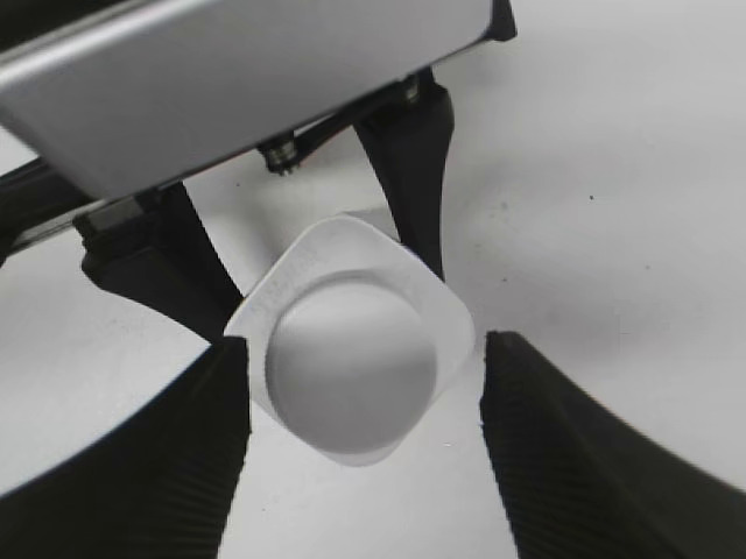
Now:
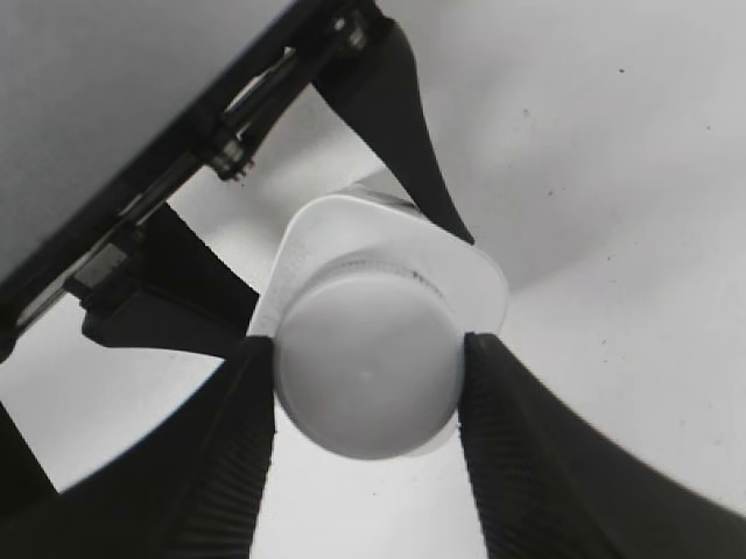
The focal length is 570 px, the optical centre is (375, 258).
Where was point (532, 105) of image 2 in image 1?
[511, 200]
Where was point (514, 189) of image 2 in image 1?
[476, 265]
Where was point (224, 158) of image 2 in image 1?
[279, 154]
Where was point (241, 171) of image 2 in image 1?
[289, 169]
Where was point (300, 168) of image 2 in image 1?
[297, 187]
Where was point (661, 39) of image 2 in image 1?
[626, 182]
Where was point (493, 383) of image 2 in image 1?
on the gripper
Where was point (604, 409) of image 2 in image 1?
hidden
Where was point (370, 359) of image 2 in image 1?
[352, 359]
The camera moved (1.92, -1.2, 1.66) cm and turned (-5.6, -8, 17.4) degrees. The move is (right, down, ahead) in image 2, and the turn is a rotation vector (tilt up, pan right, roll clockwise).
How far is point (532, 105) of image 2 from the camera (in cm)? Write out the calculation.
Match in image 1: (511, 200)
Lens distortion: small
Without the rotation = (511, 200) rotated by (5.6, 8, -17.4) degrees = (567, 87)
Shift in x = 567 - 532 = 35 px
Pixels from centre = 567 - 375 = 192 px
Depth = (focal length * move right - pixels from centre * move ahead) / shift = (570 * 1.92 - 192 * 1.66) / 35 = (1094.4 - 318.72) / 35 = 775.68 / 35 = 22.2 cm
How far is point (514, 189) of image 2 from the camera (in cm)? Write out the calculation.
Match in image 1: (476, 265)
Lens distortion: small
Without the rotation = (476, 265) rotated by (5.6, 8, -17.4) degrees = (549, 165)
Shift in x = 549 - 514 = 35 px
Pixels from centre = 549 - 375 = 174 px
Depth = (focal length * move right - pixels from centre * move ahead) / shift = (570 * 1.92 - 174 * 1.66) / 35 = (1094.4 - 288.84) / 35 = 805.56 / 35 = 23.0 cm
